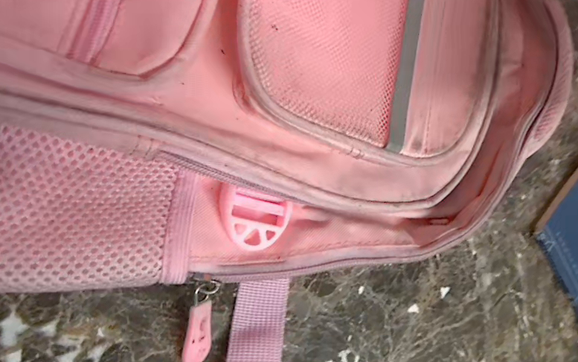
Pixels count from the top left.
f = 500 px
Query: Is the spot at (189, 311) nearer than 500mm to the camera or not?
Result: Yes
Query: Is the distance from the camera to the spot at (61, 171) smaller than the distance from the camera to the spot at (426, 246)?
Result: Yes
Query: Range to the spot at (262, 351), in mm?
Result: 261mm
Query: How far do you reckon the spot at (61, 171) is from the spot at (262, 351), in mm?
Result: 114mm
